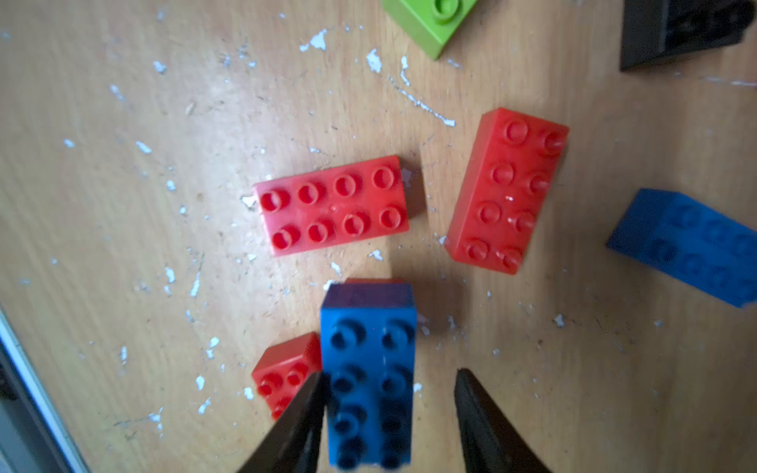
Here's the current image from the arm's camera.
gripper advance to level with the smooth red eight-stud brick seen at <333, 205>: 1.8 inches
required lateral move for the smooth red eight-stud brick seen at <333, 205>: left
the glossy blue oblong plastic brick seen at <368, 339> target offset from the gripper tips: 0.2 inches to the left / 0.8 inches up / 0.0 inches forward
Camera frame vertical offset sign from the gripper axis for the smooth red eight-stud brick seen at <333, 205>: up
